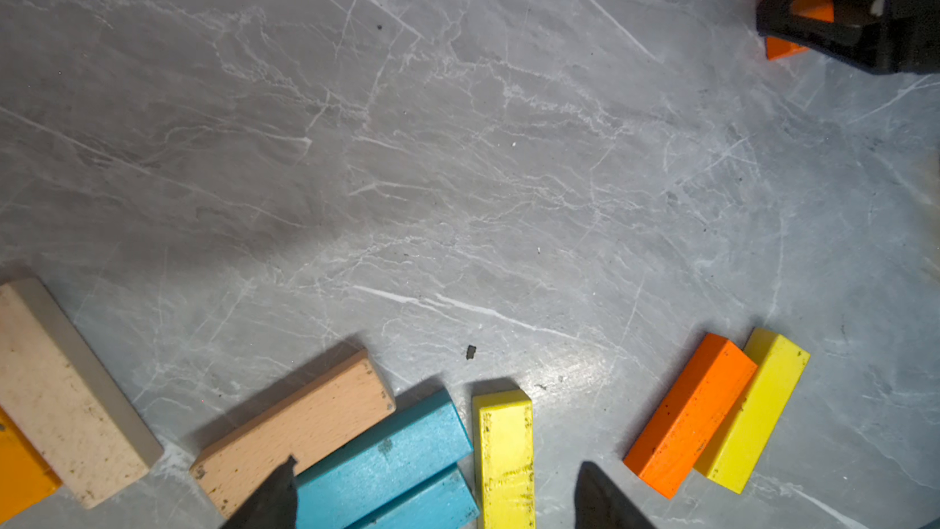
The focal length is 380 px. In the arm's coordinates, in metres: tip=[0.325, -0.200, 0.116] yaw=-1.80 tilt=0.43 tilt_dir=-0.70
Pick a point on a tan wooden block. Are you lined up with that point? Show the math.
Tan wooden block: at (295, 435)
Going straight down, the gripper lands at: (398, 356)
Gap right in the image ~ -0.048 m
Gap up in the image ~ -0.028 m
Image right, in the arm's axes = (cos(yaw), sin(yaw)) = (cos(-1.80), sin(-1.80)) = (-0.227, -0.974)
Image up, in the arm's axes = (-sin(yaw), cos(yaw)) = (0.974, -0.227)
Move = gap right * image right + gap up * image up = -0.048 * (-0.227, -0.974) + (-0.028) * (0.974, -0.227) = (-0.016, 0.053) m
New position = tip + move = (0.325, -0.200) + (-0.016, 0.053) = (0.309, -0.147) m
Distance to move = sqrt((-0.016)**2 + 0.053**2) = 0.055 m
Lined up (within 0.02 m)? 0.055 >= 0.02, so no
